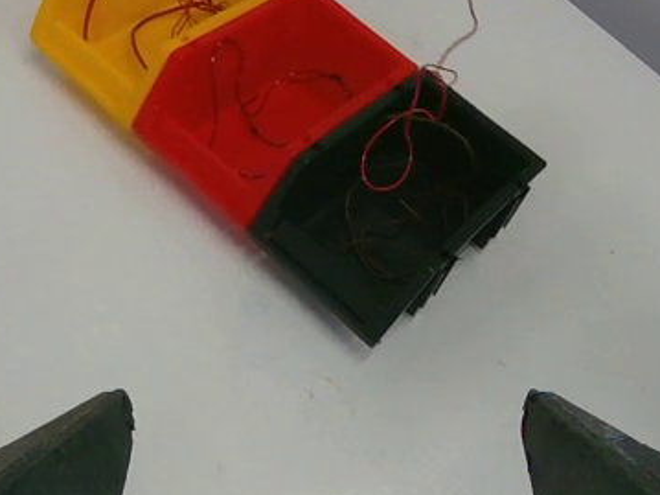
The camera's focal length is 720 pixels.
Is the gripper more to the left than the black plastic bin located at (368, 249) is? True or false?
true

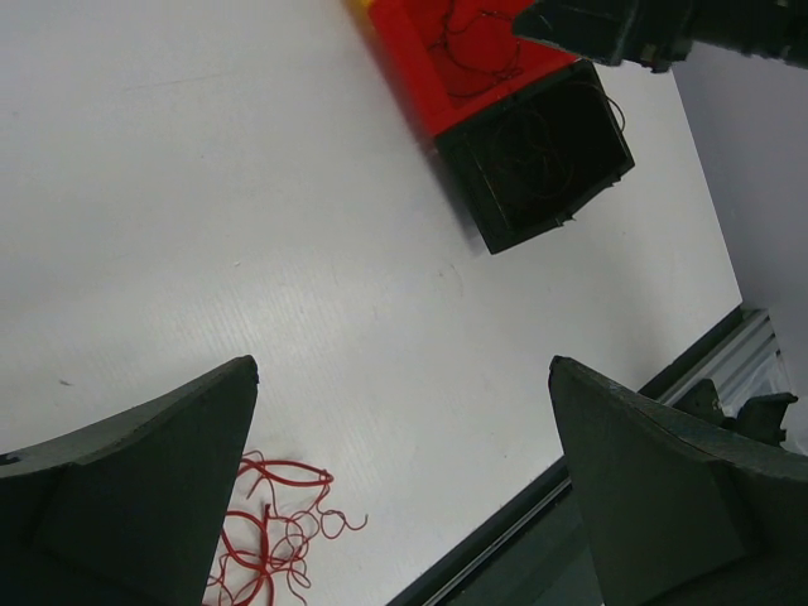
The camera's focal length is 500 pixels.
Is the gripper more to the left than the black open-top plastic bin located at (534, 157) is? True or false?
true

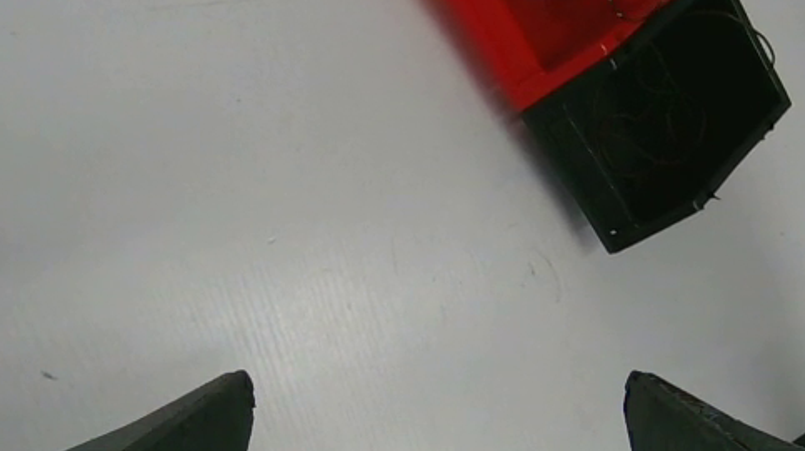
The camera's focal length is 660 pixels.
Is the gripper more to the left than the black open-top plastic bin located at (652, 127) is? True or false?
true

